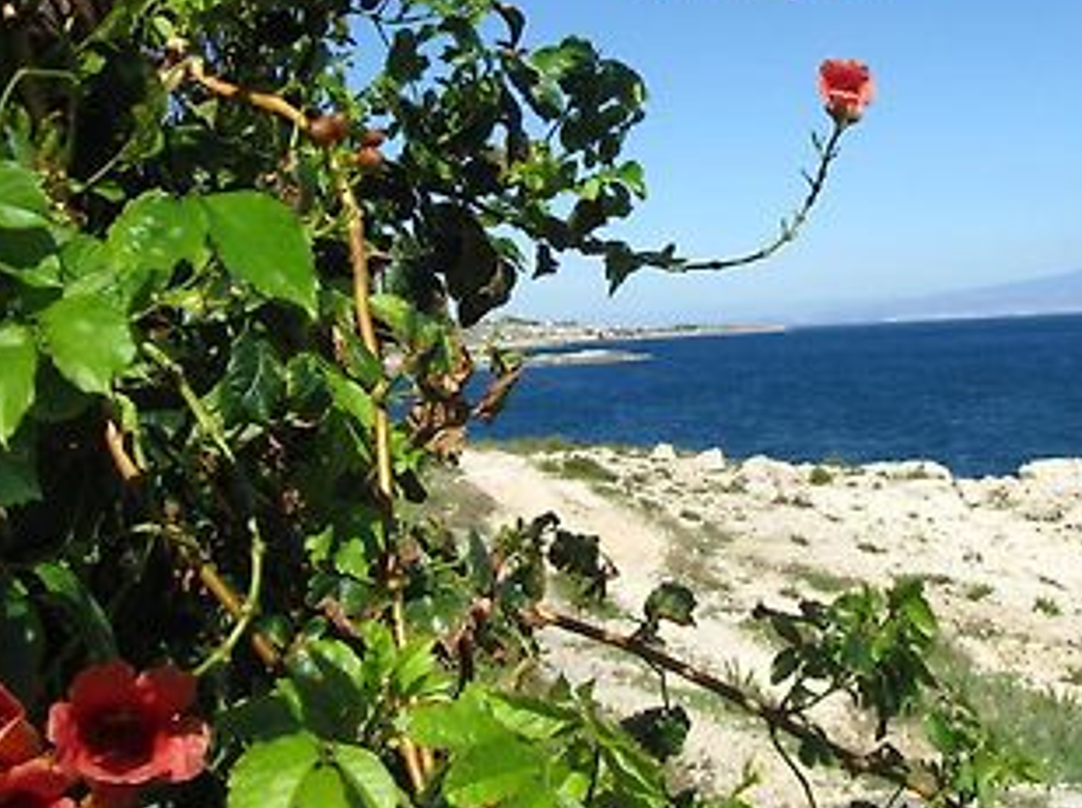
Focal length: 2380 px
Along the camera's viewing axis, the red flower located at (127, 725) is 96 cm out.
